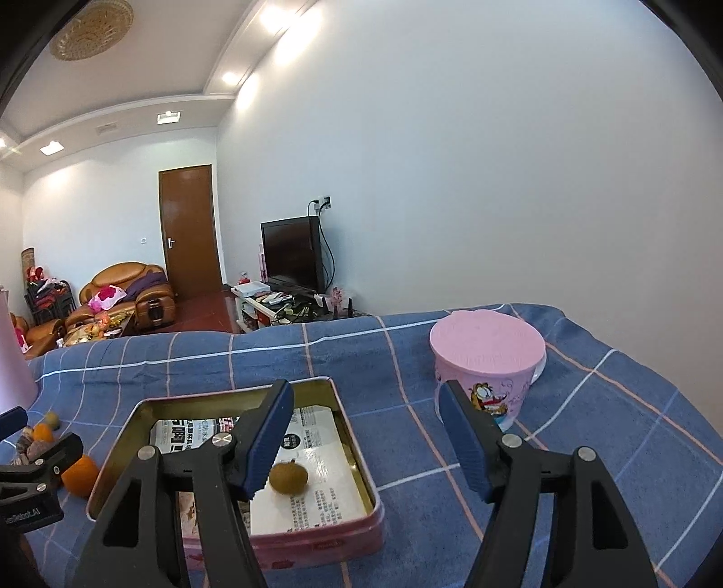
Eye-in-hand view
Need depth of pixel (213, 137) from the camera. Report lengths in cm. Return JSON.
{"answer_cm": 329.3}
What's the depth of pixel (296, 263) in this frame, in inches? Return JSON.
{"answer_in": 65.8}
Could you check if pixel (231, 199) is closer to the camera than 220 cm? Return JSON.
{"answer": false}
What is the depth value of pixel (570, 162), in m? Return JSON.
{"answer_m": 0.575}
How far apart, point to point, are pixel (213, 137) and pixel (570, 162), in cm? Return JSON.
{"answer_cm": 467.6}
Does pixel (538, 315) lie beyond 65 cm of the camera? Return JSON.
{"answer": false}
